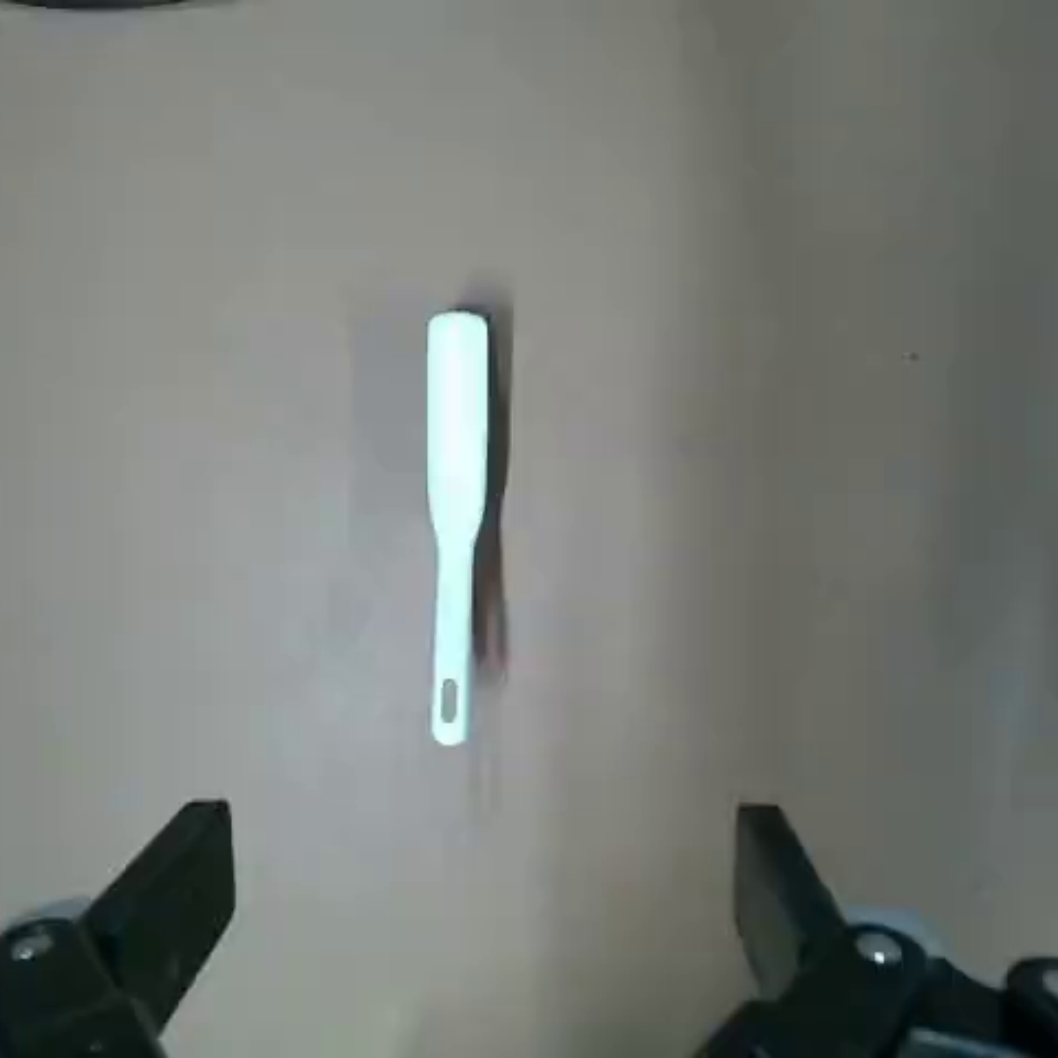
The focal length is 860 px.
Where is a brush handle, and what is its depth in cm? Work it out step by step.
Position in the image: (455, 560)
Endpoints: (449, 743), (457, 547)
Size in pixels = √((457 - 449)² + (743 - 547)²) = 196 px
Real size ≈ 12.6 cm
Depth = focal length × real size / size in pixels = 860 × 12.6 / 196 = 55.3 cm
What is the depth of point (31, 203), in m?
0.589
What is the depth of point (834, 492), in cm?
59.9
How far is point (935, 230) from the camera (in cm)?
57.5
